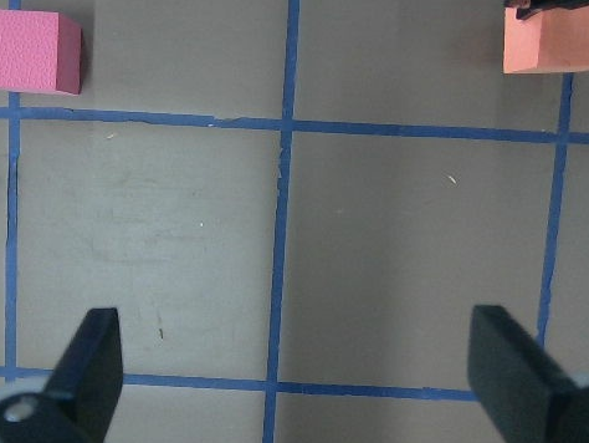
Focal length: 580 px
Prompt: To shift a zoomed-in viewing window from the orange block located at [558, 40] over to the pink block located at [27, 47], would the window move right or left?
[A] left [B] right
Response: [A]

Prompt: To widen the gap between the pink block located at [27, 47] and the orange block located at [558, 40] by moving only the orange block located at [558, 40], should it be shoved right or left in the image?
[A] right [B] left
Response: [A]

